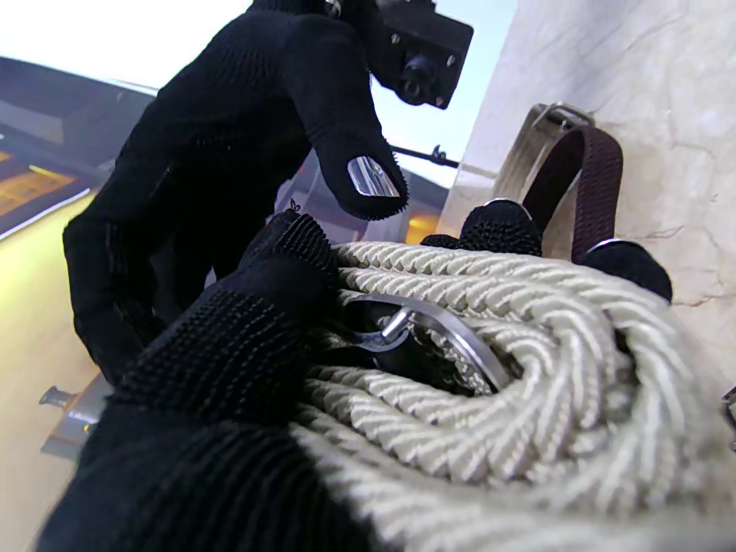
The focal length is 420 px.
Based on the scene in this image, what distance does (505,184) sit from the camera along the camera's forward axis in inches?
17.37

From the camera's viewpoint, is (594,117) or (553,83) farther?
(553,83)

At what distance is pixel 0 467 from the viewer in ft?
1.281

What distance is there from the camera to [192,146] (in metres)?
0.151

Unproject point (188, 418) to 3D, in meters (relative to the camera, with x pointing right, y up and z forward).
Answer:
(-0.026, -0.021, 0.062)

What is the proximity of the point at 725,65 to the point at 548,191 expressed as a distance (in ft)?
0.481

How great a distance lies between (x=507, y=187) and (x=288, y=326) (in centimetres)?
41.0

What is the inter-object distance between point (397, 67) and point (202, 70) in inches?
3.69

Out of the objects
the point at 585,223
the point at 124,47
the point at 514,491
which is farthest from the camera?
the point at 124,47

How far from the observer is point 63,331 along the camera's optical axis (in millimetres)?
512

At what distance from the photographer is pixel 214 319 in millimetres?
74

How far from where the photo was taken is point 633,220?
0.835 feet

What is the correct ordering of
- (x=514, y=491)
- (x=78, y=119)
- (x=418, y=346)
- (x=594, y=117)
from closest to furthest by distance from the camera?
(x=514, y=491) → (x=418, y=346) → (x=594, y=117) → (x=78, y=119)

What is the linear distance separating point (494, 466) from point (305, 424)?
0.033 m

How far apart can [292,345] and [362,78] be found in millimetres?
106

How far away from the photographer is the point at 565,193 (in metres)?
0.345

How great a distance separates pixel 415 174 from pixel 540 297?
39.86 inches

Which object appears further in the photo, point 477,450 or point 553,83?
point 553,83

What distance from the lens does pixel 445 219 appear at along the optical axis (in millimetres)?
850

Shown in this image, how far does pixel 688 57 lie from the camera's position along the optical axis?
0.243 m

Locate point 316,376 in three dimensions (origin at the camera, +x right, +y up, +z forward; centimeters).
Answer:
(-1.0, -2.0, 8.4)

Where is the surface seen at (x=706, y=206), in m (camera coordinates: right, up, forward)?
(0.173, 0.035, 0.202)
